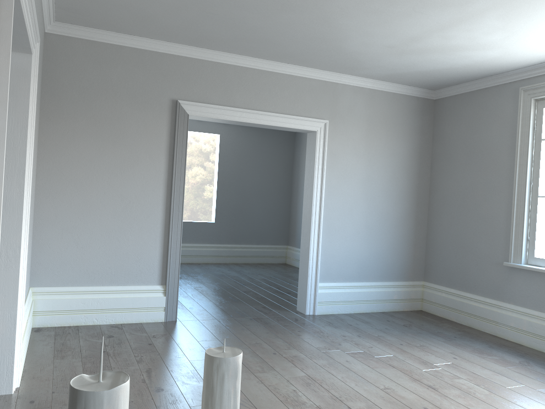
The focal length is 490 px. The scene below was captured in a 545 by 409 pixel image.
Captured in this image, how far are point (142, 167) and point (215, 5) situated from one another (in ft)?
5.74

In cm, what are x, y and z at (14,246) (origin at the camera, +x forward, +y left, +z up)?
(296, 156, -25)

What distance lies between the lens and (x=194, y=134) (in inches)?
450

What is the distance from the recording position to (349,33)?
4.20m

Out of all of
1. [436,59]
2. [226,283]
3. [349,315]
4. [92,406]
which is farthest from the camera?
[226,283]

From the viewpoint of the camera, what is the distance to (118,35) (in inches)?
180

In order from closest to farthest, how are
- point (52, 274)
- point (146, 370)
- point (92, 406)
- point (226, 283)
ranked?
point (92, 406)
point (146, 370)
point (52, 274)
point (226, 283)

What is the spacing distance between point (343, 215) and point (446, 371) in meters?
2.24

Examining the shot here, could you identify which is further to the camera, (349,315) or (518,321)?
(349,315)

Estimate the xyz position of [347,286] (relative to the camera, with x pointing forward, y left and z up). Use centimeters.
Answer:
(571, -87, -96)

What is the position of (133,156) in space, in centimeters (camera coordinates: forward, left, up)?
(472, 135, 46)

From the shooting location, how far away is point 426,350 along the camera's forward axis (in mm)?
4412

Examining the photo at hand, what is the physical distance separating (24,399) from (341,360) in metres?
2.31

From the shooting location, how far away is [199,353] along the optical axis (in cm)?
395

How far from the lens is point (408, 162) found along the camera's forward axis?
6017mm

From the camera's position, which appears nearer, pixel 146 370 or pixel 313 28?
pixel 146 370

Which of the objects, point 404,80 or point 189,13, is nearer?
point 189,13

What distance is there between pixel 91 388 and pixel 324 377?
3583 millimetres

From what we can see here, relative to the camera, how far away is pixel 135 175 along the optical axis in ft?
15.5

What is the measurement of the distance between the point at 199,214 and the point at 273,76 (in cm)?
670

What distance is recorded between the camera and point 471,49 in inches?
173

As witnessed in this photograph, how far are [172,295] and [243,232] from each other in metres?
4.63

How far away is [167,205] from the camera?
4866mm
